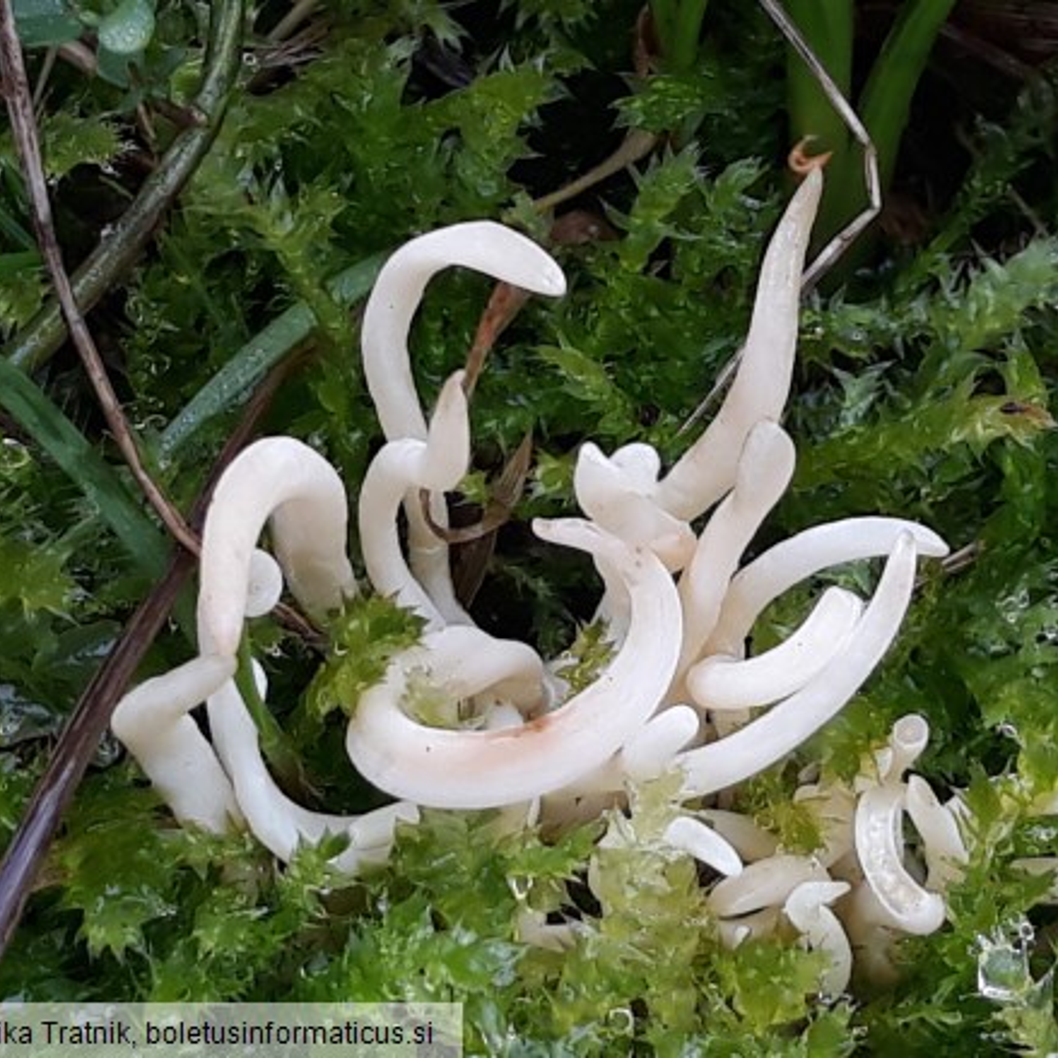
Work out how far the thin green grass blade @ (261,357) is from the camera's viewpoint.
a) 37.5 centimeters b) 76.6 centimeters c) 18.4 centimeters
Answer: c)
Let me check the distance from the white fungal tip @ (890,866) to the cluster of white fungi @ (649,639).
a) 1.4 centimeters b) 0.8 centimeters c) 2.6 centimeters
Answer: c)
Before I do anything, I need to know how wide the thin green grass blade @ (261,357) is.
Answer: 0.3 centimeters
